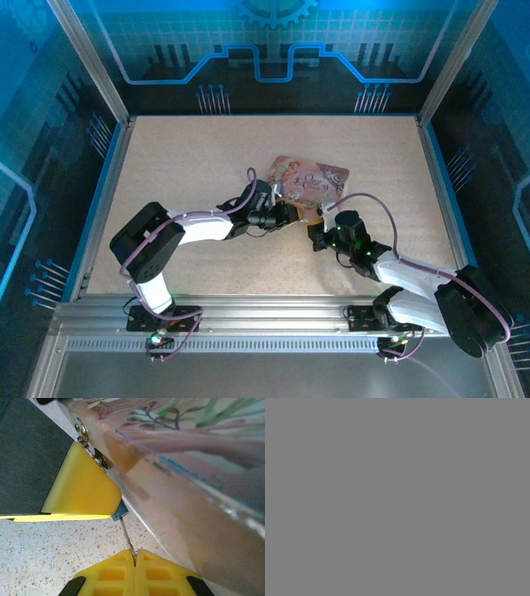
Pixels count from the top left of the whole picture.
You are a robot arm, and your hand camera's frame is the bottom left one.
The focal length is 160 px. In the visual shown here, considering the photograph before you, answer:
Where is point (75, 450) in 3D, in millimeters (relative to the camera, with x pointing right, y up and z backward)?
(-27, 23, -76)

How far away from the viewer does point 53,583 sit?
0.581 ft

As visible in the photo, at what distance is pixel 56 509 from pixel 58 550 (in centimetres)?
15.1

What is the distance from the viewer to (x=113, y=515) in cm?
10.0

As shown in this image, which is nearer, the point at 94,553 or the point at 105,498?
the point at 105,498

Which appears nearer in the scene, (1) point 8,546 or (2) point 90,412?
(2) point 90,412

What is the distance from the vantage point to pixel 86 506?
0.081 metres

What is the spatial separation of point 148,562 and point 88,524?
0.141m

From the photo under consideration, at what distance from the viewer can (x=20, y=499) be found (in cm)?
6.7

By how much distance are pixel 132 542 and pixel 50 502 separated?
4.64 inches

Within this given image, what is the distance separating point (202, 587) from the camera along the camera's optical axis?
0.187 feet

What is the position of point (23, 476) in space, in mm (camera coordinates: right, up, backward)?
(-46, 9, -68)

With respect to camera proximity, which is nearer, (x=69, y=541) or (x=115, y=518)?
(x=115, y=518)

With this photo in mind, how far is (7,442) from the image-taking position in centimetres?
6.8

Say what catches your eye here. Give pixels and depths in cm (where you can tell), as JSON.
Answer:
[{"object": "padlock", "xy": [120, 511], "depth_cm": 9.8}, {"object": "key", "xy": [125, 534], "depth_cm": 17.7}, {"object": "pink tin", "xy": [198, 501]}]

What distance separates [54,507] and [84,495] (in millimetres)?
15

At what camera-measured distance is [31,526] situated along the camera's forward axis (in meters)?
0.230

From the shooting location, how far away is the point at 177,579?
62mm
